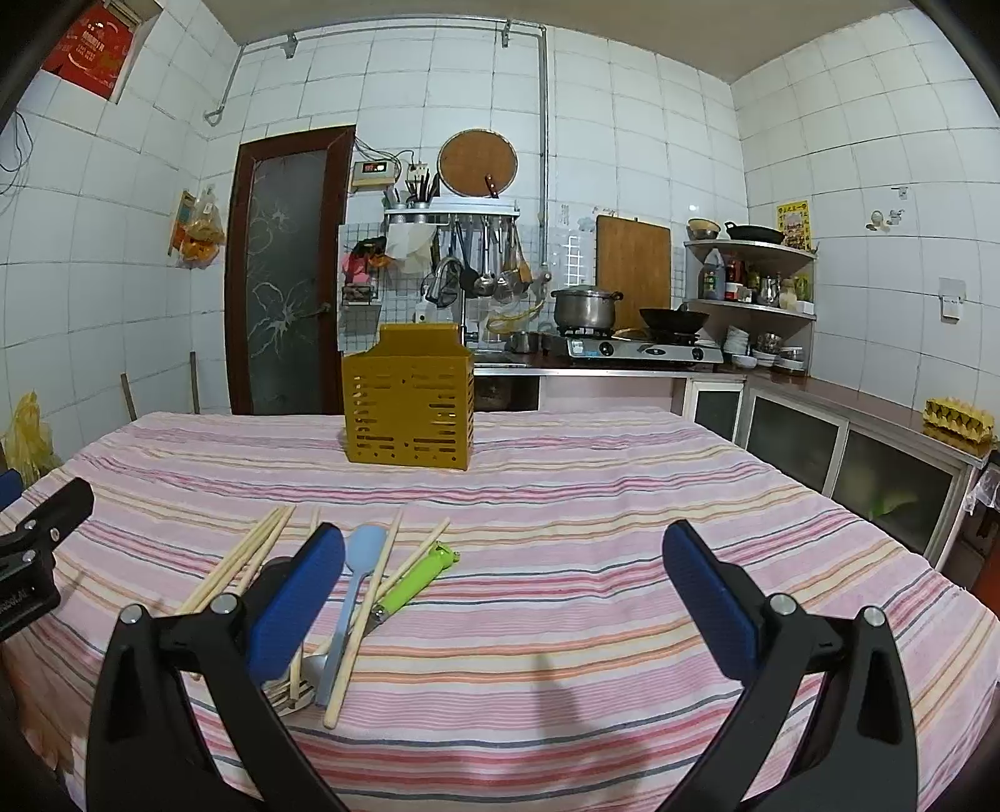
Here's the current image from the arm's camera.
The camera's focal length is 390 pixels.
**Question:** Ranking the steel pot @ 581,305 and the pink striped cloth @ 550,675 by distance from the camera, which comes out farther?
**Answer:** the steel pot

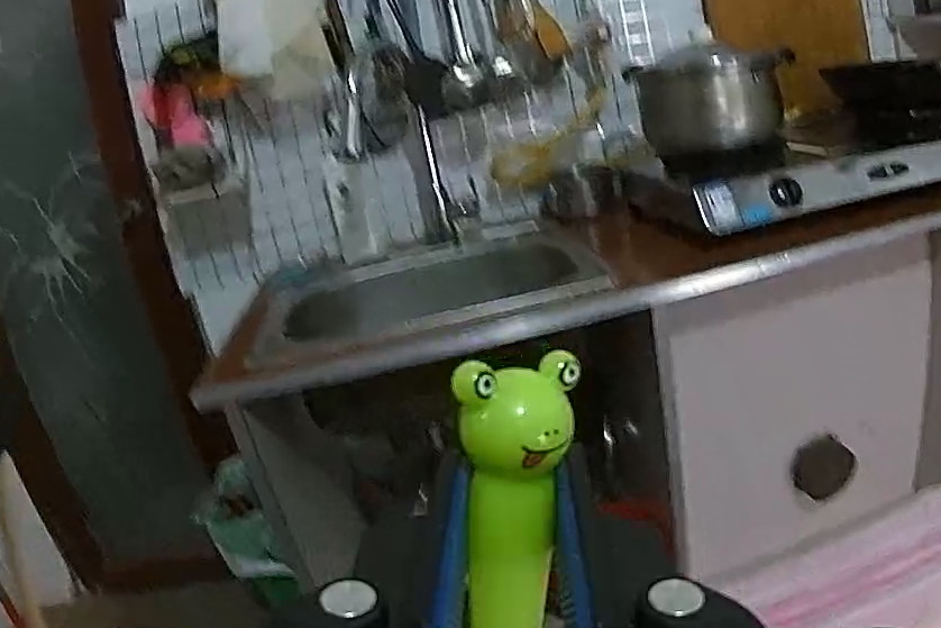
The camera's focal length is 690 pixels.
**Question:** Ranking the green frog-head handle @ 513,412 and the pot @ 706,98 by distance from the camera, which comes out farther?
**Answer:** the pot

